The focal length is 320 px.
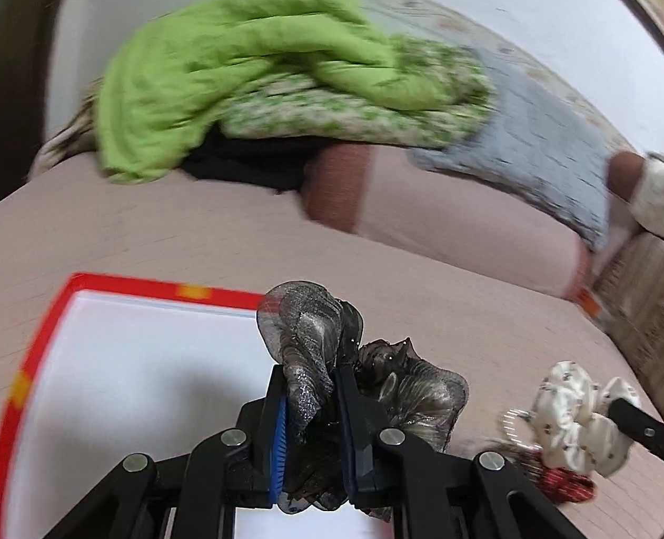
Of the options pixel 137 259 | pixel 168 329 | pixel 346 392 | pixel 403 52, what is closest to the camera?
pixel 346 392

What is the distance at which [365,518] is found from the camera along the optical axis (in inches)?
6.87

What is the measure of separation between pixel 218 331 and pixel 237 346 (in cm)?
2.3

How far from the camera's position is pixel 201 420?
0.198 metres

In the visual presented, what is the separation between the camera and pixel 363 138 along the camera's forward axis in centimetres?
58.9

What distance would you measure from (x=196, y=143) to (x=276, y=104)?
0.171 metres

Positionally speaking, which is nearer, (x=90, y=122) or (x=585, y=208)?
(x=90, y=122)

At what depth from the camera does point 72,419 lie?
6.05 inches

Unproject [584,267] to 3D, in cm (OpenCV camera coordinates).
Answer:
(73.5, -2.2, 73.2)

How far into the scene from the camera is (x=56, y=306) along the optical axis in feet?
0.653

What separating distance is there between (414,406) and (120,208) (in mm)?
483

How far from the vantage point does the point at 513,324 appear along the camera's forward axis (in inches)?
19.97

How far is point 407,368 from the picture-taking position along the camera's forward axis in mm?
114

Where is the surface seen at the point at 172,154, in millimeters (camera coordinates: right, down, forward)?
(-281, -211, 503)

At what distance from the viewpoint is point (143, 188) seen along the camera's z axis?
18.54 inches

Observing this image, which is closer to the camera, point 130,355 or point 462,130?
point 130,355

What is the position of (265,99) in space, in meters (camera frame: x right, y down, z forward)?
(-0.124, -0.334, 0.562)

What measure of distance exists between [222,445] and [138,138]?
56.2 cm

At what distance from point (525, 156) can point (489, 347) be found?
47.9 cm

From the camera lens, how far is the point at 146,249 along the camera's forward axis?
0.358m

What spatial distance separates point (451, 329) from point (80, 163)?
0.744 meters

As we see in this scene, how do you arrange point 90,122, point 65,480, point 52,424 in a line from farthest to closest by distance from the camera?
point 90,122 > point 52,424 > point 65,480
